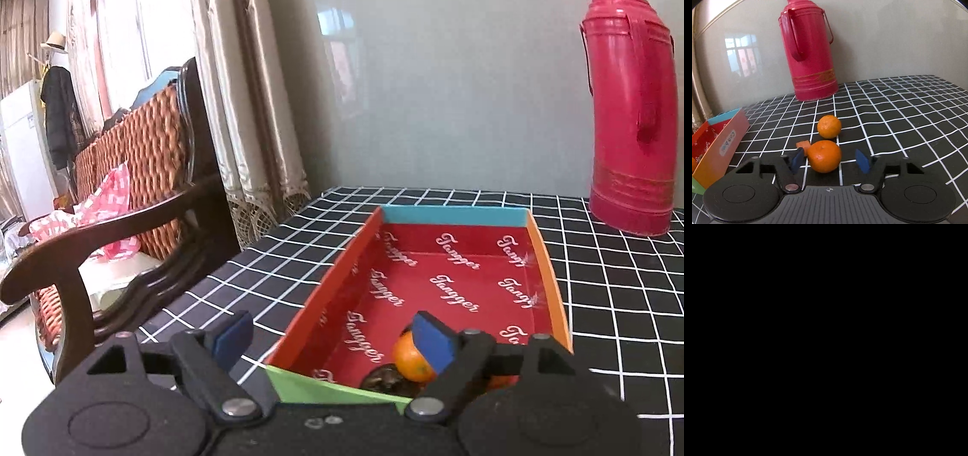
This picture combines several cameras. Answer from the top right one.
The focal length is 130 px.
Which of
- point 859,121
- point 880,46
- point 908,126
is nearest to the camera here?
point 908,126

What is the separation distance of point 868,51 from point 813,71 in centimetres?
25.9

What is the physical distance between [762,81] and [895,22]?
24.48 inches

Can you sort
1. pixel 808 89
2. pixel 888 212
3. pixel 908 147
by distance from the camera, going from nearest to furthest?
1. pixel 888 212
2. pixel 908 147
3. pixel 808 89

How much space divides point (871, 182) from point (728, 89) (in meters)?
0.705

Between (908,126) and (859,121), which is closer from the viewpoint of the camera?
(908,126)

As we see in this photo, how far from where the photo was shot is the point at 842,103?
0.323m

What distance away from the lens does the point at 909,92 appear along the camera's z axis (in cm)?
32.2

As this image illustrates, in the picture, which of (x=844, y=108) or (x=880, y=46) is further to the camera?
(x=880, y=46)

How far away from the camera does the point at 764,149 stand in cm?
21.3

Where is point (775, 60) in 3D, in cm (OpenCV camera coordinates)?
(-22.1, -23.6, 44.9)

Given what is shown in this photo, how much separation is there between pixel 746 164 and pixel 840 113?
9.06 inches

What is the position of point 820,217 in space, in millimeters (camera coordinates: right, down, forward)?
(-4, 38, 39)

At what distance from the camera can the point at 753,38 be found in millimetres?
391

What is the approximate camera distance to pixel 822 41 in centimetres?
32.1

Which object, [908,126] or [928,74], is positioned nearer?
[908,126]

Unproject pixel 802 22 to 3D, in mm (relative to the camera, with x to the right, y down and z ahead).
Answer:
(-72, -258, 265)

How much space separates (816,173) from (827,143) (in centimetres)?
4.5

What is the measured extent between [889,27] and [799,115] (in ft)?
1.613

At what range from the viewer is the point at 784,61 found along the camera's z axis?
0.453 m

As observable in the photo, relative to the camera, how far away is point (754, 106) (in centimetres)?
46.1

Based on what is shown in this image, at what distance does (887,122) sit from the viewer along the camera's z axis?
0.222 metres

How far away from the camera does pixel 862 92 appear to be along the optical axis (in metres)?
0.371
